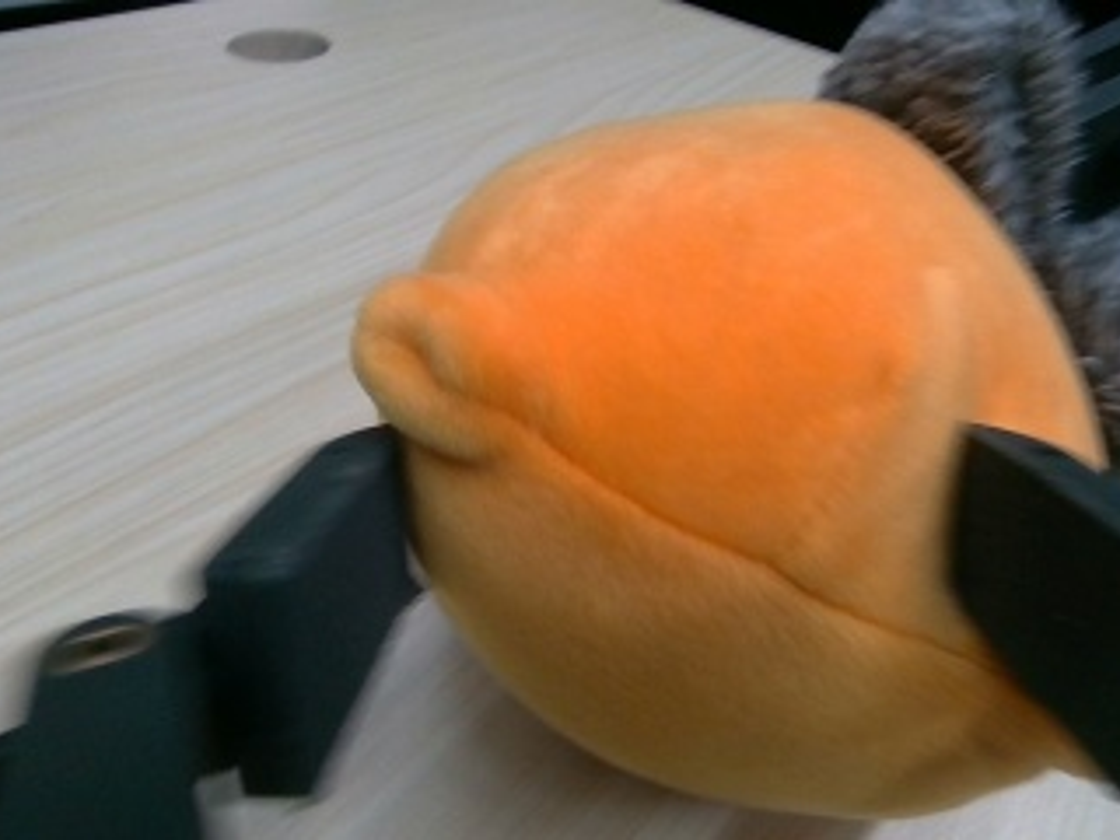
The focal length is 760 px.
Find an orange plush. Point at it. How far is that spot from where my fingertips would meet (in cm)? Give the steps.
Where the fingertips would meet: pixel (677, 470), depth ≈ 11.4 cm
Orange plush: pixel (719, 313), depth ≈ 8.3 cm
Forward = object depth − fingertip depth = 8.3 − 11.4 = -3.1 cm
Right of the fingertips ≈ 0.2 cm
Down from the fingertips ≈ -1.9 cm
Distance = √(forward² + right² + down²) = √((-3.1)² + 0.2² + (-1.9)²) = 3.6 cm
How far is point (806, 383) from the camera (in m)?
0.081
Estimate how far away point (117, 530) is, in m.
0.172
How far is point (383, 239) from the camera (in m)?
0.267
